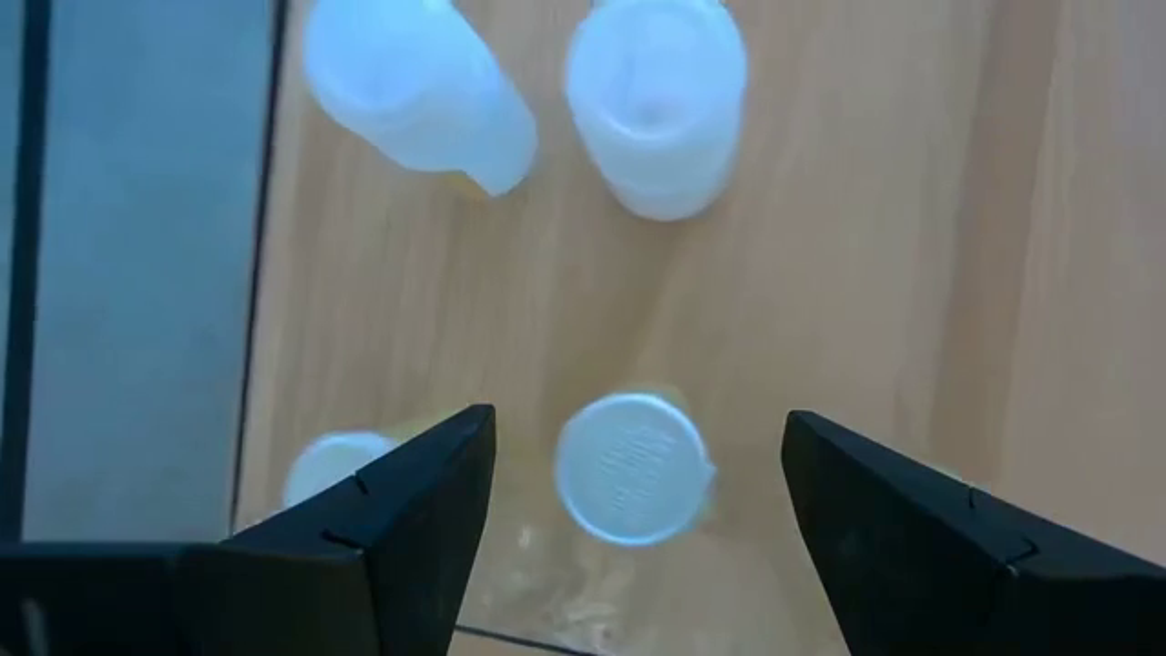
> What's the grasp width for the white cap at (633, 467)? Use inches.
about 1.1 in
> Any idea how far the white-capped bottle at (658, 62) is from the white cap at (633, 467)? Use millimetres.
about 70 mm
